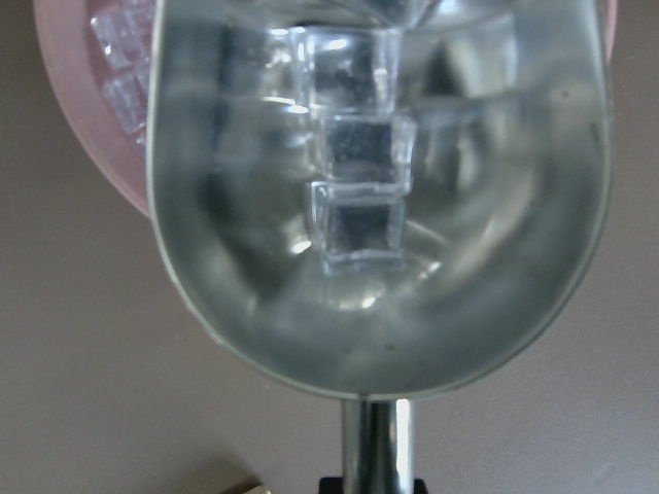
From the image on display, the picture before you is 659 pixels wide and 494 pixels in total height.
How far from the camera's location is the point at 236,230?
4.25 inches

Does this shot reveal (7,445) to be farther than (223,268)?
Yes

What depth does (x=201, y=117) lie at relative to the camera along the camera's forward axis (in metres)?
0.110

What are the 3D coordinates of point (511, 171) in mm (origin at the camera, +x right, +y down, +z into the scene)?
(45, -18, 119)

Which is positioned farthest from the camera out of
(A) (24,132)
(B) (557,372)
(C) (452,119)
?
(B) (557,372)

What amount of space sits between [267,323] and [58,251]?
195 mm

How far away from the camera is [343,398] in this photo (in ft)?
0.330

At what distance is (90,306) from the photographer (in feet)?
0.821

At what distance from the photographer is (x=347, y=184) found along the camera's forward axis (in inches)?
4.36

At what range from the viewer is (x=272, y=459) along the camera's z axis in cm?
26.0

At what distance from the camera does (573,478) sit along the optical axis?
27.5 centimetres

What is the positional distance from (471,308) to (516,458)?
0.209 meters

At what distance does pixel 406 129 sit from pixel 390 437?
0.070m

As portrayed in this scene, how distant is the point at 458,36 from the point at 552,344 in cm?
21.0

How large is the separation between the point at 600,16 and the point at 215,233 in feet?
0.541

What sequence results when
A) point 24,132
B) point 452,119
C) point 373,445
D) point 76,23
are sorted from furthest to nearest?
point 24,132 → point 76,23 → point 452,119 → point 373,445

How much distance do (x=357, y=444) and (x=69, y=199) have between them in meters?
0.216

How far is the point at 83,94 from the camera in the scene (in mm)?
163

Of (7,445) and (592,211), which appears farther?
(7,445)

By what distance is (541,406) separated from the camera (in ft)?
0.892

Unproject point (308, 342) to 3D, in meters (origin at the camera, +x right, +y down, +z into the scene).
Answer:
(-0.005, 0.021, 0.102)

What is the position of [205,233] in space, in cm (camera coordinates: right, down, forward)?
(-2.7, -0.3, 10.4)

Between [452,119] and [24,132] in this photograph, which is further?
[24,132]
